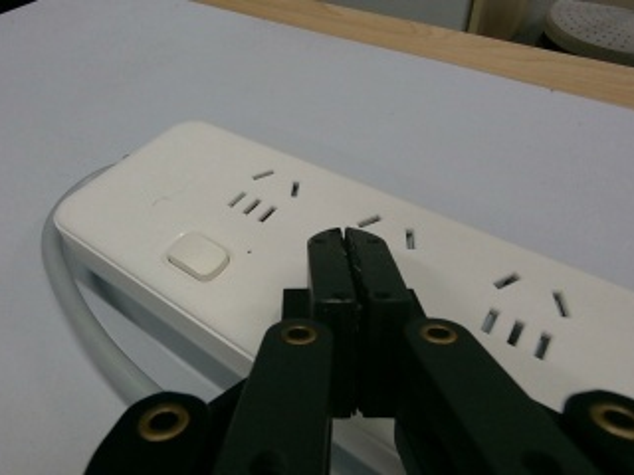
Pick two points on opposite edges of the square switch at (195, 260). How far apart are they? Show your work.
Actual size ≈ 1.1 cm
Edge pixels: (188, 272), (209, 240)
Apparent size = √((209 - 188)² + (272 - 240)²) = 38 px
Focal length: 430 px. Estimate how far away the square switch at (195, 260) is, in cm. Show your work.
Depth = focal length · actual size / apparent size = 430 · 1.1 / 38 = 12.4 cm
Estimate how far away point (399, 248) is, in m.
0.12
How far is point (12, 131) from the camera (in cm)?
23.0
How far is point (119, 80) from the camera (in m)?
0.26
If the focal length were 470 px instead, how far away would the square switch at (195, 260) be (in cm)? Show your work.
Depth = focal length · actual size / apparent size = 470 · 1.1 / 38 = 13.6 cm
